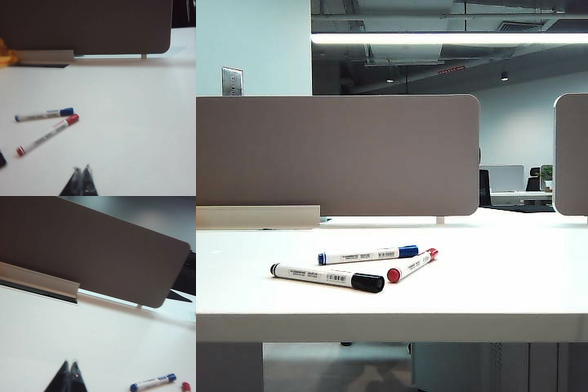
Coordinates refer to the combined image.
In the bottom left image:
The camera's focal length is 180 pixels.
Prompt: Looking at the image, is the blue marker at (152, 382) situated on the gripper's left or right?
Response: Right

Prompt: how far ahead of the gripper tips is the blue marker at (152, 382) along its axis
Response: 201 millimeters

